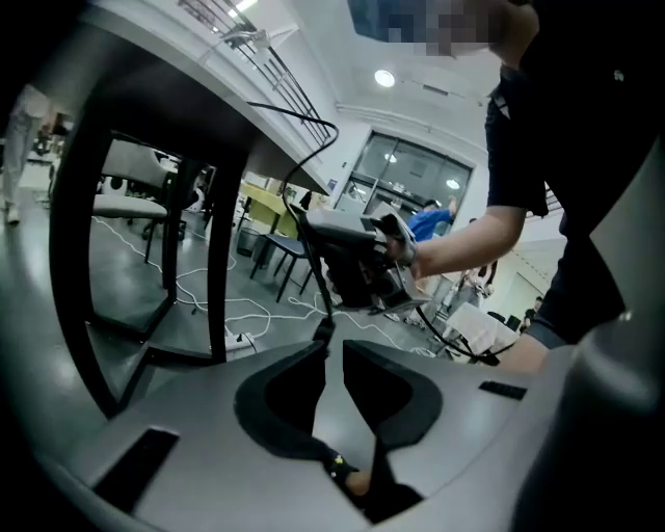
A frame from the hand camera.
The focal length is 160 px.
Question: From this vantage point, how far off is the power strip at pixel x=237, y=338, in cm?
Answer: 62.3

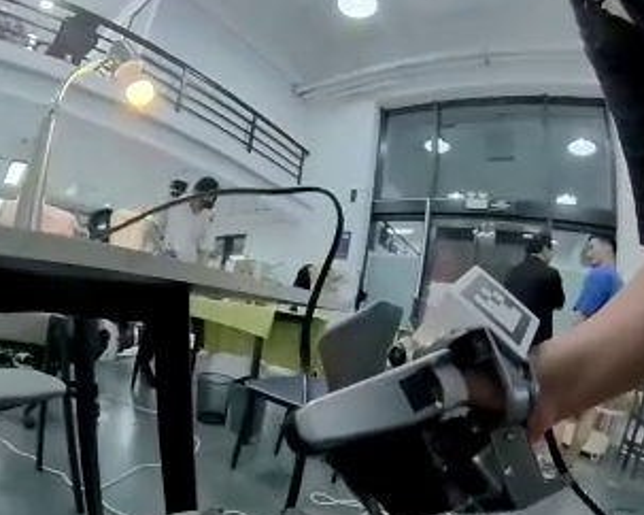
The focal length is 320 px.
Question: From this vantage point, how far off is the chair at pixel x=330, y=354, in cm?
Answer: 99.0

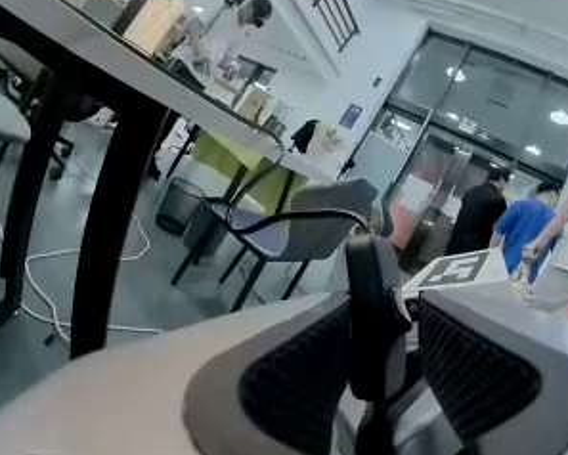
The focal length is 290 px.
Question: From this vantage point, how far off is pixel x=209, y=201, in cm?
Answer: 169.4

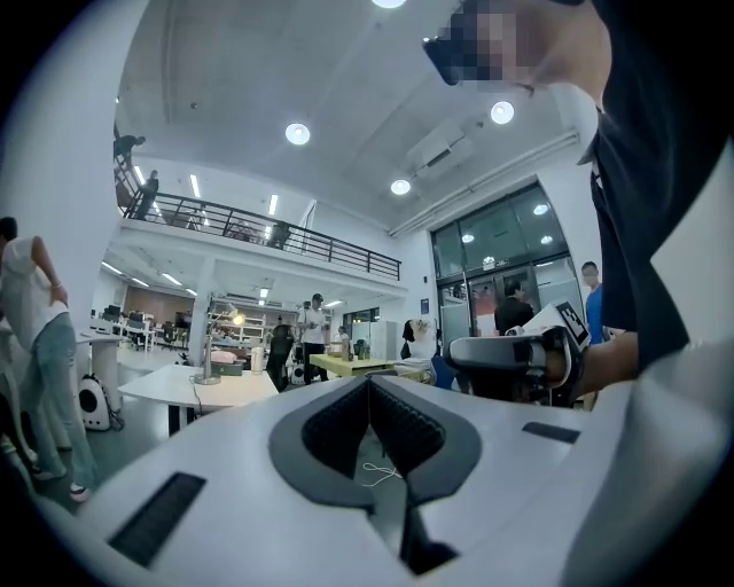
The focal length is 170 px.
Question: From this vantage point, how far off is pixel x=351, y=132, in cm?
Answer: 347.2

